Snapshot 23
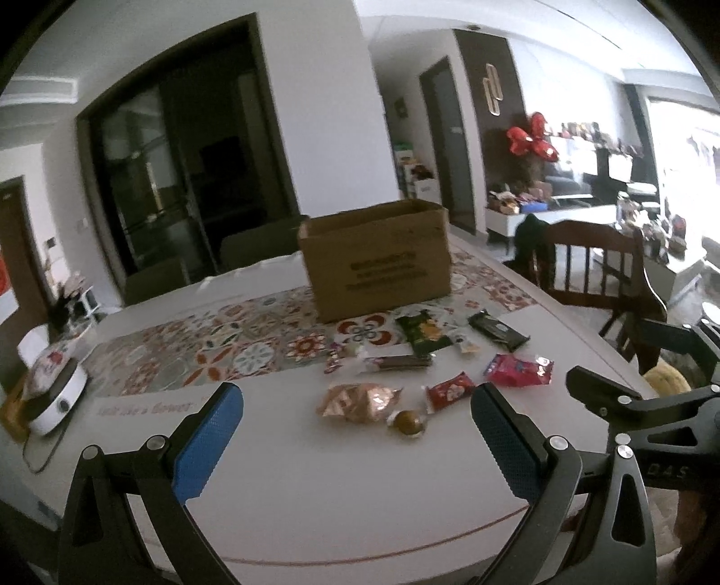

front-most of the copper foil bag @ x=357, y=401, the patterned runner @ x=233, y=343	The copper foil bag
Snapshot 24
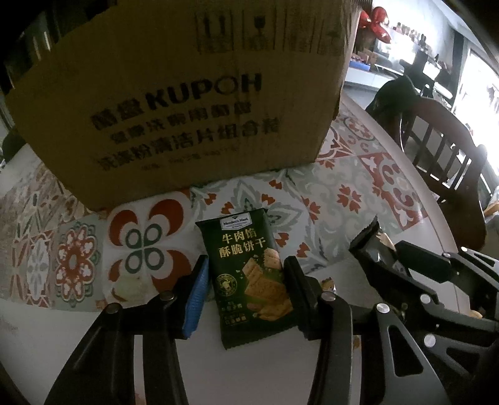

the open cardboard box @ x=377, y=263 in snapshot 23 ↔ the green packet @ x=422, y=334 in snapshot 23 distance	5 inches
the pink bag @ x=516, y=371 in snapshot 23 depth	10 inches
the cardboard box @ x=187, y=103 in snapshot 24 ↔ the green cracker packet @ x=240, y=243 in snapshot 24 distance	4 inches
